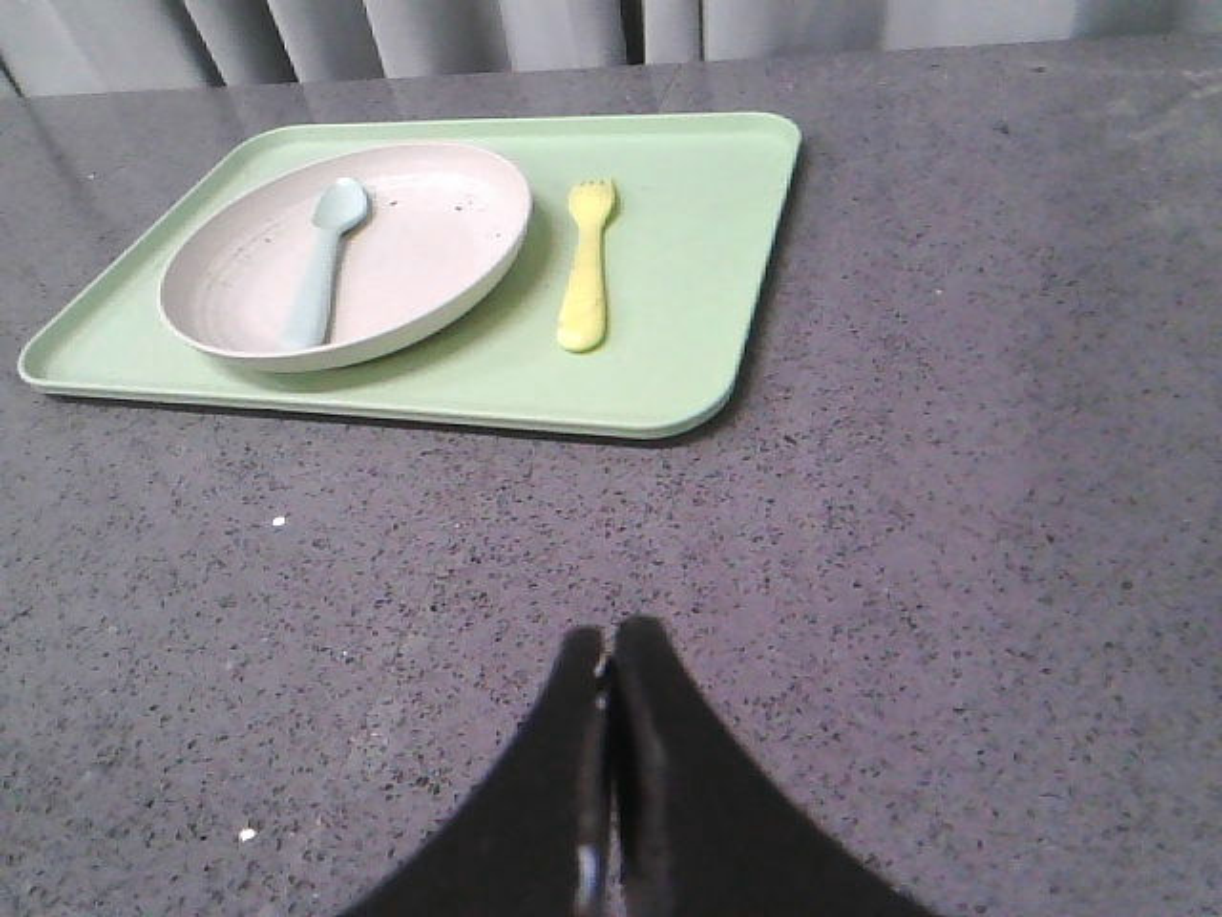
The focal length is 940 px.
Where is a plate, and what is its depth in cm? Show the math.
Position in the image: (440, 239)
Endpoints: (160, 313), (529, 208)
Apparent size = √((529 − 160)² + (313 − 208)²) = 384 px
Actual size ≈ 18.9 cm
Depth = focal length × actual size ÷ apparent size = 940 × 18.9 ÷ 384 = 46.3 cm
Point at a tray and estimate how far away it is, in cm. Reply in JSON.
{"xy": [701, 180], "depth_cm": 51.8}
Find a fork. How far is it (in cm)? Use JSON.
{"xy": [592, 199], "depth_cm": 51.1}
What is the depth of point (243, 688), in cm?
32.9
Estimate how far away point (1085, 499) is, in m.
0.33
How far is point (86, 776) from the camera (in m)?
0.31
